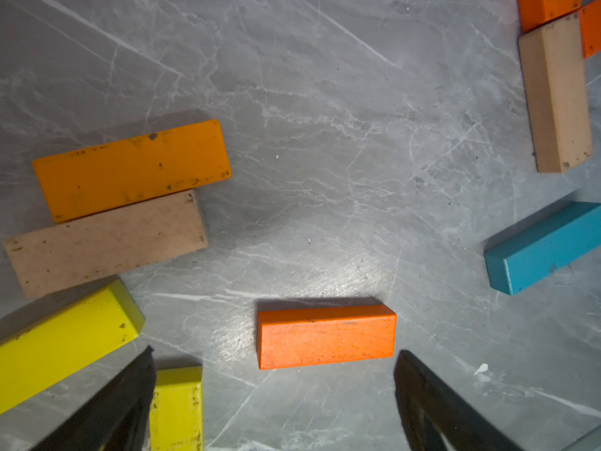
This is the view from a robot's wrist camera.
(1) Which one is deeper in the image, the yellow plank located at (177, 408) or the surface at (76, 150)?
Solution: the yellow plank located at (177, 408)
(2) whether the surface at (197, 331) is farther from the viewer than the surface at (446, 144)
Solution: no
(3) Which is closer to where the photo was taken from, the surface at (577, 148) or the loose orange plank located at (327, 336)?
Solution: the loose orange plank located at (327, 336)
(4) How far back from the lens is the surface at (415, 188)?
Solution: 17.6 cm
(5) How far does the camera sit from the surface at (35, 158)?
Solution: 11.4 cm
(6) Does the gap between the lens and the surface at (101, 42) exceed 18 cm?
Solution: no
